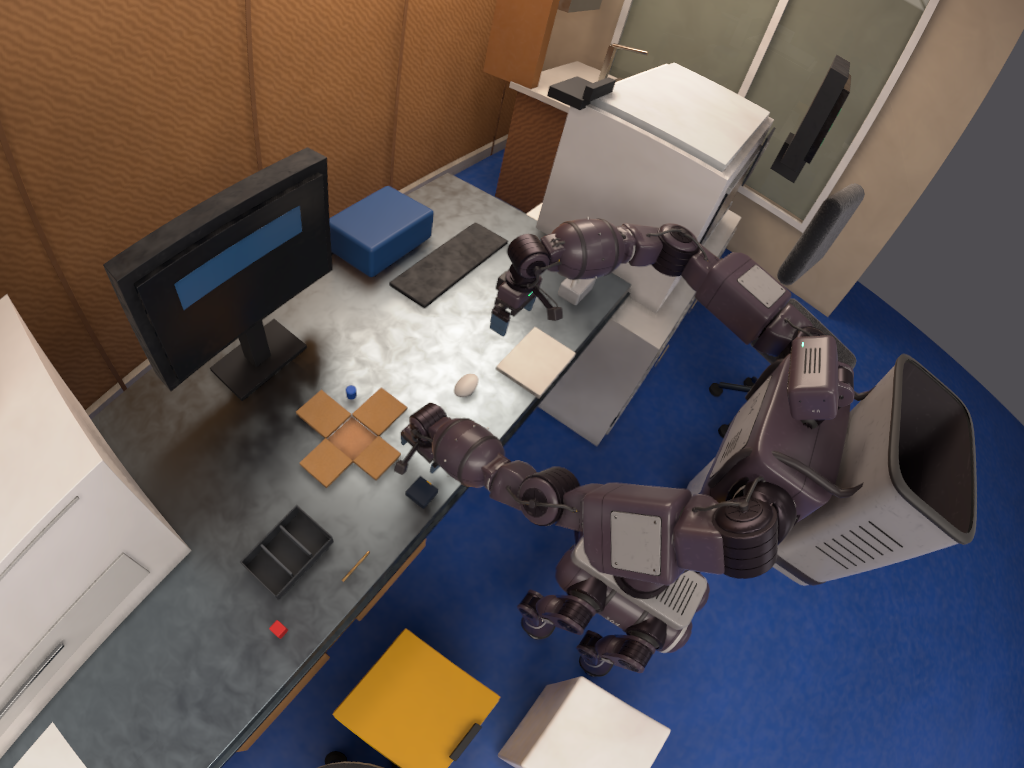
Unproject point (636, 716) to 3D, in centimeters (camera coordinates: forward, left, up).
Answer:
(135.8, -38.0, -101.6)

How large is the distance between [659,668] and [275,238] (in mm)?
2013

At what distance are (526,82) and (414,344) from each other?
6.618ft

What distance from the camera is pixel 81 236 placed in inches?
57.32

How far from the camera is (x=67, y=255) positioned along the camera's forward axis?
1.438 metres

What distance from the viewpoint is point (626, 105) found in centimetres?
157.2

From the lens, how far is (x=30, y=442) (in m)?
0.666

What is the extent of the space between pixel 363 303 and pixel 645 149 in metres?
1.040

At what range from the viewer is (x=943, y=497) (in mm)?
696

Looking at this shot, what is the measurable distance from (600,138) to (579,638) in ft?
6.013

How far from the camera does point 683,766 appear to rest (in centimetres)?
160.7

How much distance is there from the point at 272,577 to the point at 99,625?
0.455m

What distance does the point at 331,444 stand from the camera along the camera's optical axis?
1309 millimetres

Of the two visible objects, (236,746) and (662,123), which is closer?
(236,746)

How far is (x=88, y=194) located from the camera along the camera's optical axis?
1.390 metres

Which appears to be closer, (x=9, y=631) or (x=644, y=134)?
(x=9, y=631)

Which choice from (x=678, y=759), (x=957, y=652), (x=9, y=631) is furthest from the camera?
(x=957, y=652)

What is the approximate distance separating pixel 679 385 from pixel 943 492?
2.056m

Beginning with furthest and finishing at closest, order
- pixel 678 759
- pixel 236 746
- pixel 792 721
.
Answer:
pixel 792 721
pixel 678 759
pixel 236 746

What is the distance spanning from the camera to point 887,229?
9.173 ft

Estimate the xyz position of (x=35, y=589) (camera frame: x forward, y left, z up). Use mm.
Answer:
(630, 872, -376)

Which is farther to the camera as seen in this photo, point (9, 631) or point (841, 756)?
point (841, 756)

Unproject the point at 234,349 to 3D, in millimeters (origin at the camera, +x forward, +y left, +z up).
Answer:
(1414, 824, 102)
